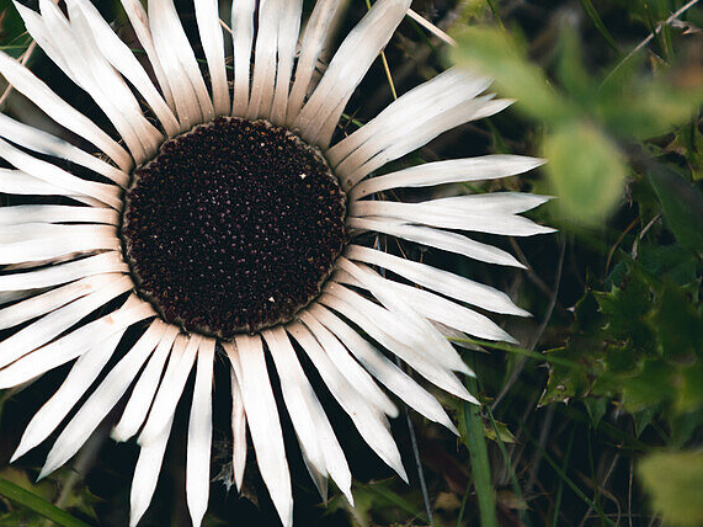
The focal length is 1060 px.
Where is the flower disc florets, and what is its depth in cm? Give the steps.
Pixel: (233, 227)
Edge pixels: (134, 286), (330, 169)
Apparent size = sqrt((330 - 134)**2 + (286 - 169)**2) = 228 px
Physical size ~ 3.9 cm
Distance = focal length * physical size / apparent size = 1060 * 3.9 / 228 = 18.1 cm
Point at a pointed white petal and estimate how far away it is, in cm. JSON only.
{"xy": [19, 217], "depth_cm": 17.0}
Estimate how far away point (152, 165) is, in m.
0.182
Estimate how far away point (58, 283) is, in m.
0.172
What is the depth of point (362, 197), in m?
0.182
